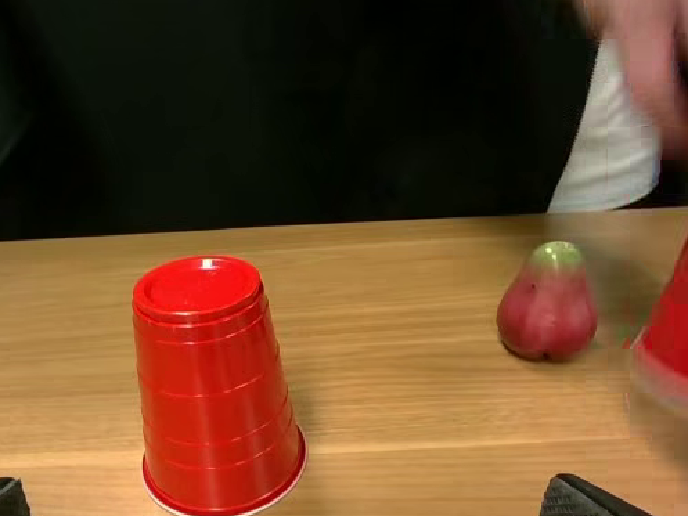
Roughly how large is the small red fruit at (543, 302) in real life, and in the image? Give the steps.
Real size: about 7.7 cm
Opposite edges: (535, 251), (554, 362)
Apparent size = sqrt((554 - 535)^2 + (362 - 251)^2) = 113 px
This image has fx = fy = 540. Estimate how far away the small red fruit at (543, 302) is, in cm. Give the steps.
Distance from the camera = focal length * real size / apparent size = 540 * 7.7 / 113 = 36.8 cm
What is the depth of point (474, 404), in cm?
34.4
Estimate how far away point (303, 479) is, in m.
0.300
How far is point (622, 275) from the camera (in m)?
0.479
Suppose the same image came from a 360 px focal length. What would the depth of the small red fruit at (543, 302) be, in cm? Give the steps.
Distance from the camera = focal length * real size / apparent size = 360 * 7.7 / 113 = 24.5 cm
